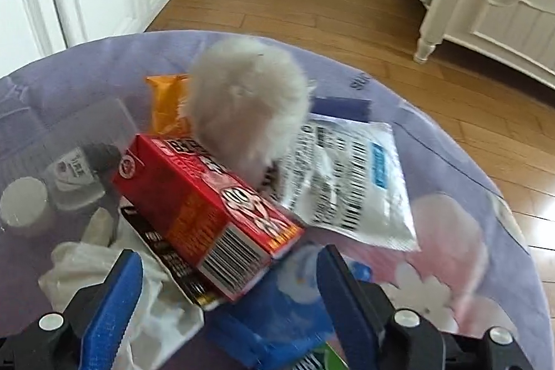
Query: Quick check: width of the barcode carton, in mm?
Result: 42 mm
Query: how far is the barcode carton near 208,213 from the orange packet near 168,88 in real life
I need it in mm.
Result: 119 mm
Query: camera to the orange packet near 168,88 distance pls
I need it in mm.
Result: 225 mm
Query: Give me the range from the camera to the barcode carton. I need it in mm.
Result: 137 mm
